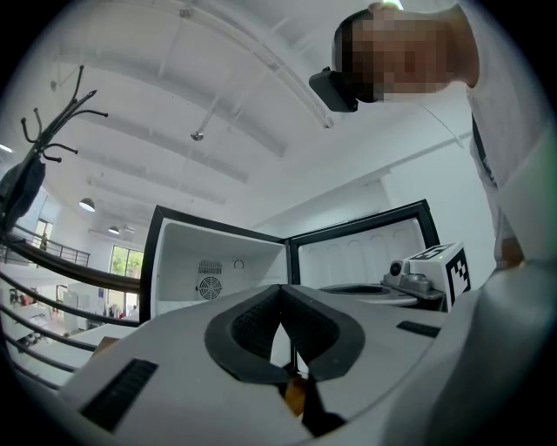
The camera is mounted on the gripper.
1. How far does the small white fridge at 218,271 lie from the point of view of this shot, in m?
0.485 meters.
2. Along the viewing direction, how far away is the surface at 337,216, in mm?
3526 millimeters.
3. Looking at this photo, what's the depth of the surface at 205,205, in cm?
486.9 centimeters.
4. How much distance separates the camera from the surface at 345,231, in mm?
351 millimeters.
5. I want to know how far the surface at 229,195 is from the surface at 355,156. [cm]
415.8 centimeters.
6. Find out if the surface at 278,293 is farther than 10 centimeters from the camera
No.
